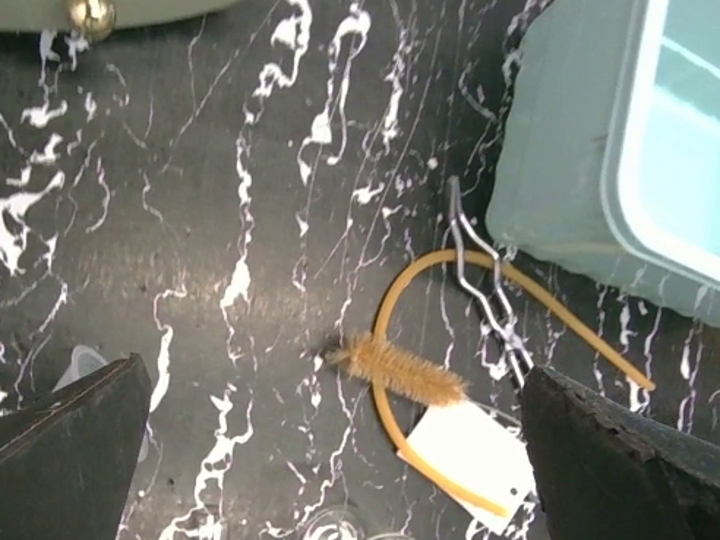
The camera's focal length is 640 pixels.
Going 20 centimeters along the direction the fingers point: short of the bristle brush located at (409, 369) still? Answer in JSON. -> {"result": false}
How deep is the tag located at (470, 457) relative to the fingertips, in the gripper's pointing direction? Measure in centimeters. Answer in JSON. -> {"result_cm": 10.7}
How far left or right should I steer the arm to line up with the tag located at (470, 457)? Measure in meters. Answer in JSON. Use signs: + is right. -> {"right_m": 0.089}
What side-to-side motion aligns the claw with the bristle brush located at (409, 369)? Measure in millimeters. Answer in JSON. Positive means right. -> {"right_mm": 44}
